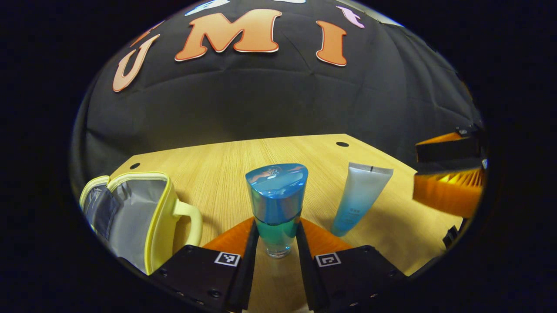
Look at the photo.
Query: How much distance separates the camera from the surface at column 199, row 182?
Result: 29.8 cm.
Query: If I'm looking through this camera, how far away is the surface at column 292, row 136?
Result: 60.2 cm.
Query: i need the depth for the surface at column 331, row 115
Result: 58.4 cm.
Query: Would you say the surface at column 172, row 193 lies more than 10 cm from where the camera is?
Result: Yes.
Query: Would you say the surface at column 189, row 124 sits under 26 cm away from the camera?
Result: No.
